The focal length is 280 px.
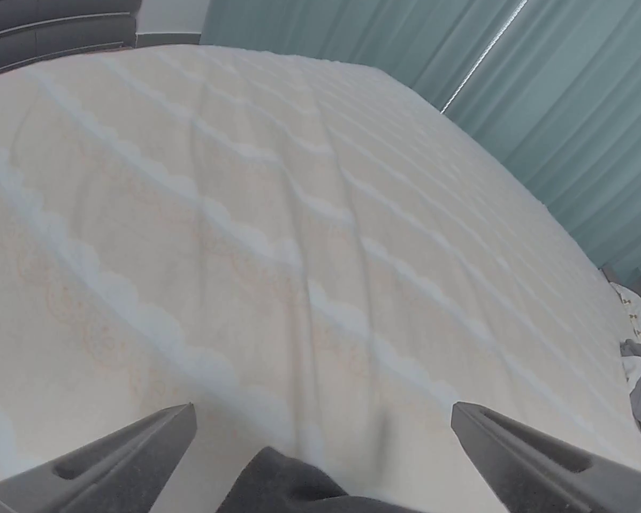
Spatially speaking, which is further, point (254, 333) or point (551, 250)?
point (551, 250)

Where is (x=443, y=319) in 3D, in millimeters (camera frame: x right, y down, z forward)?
(94, 47, 197)

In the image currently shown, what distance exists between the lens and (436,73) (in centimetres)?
117.2

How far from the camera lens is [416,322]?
0.181 m

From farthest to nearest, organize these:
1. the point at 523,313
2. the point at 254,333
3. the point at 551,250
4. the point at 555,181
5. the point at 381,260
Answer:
the point at 555,181
the point at 551,250
the point at 523,313
the point at 381,260
the point at 254,333

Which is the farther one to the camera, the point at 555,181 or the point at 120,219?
the point at 555,181

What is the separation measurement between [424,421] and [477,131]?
58.51 inches

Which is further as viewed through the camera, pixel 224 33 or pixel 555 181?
pixel 224 33

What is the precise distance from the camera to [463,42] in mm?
1036

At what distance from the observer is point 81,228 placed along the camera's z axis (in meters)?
0.120

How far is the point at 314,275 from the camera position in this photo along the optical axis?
0.168 metres

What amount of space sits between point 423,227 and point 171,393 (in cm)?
25.5

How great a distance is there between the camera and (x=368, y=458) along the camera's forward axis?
110mm

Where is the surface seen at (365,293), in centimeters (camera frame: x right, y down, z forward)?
(2.9, 2.4, 17.6)

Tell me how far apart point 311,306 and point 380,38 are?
1.595 meters

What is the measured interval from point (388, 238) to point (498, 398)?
0.156 metres

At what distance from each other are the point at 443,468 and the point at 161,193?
0.232m

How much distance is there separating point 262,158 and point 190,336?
0.161 m

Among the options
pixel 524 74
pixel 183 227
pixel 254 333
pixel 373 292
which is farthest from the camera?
pixel 524 74

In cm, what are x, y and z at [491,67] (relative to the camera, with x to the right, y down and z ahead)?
(79.2, -89.9, 103.5)

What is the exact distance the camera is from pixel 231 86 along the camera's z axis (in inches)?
11.74

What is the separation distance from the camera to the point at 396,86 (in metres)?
0.876

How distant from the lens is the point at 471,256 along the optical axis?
0.939ft
